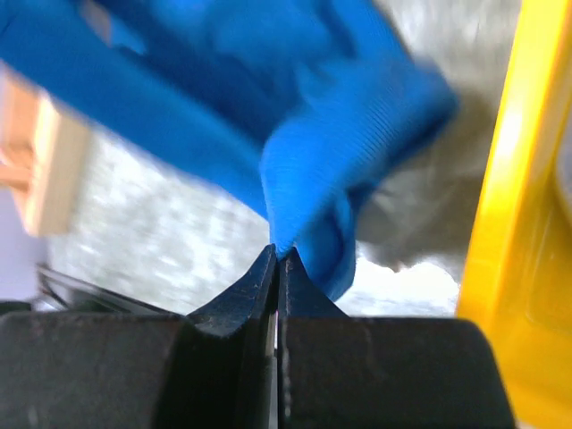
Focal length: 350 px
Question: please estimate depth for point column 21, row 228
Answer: 652 millimeters

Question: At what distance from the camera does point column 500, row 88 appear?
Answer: 162 millimeters

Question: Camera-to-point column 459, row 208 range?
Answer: 176 millimeters

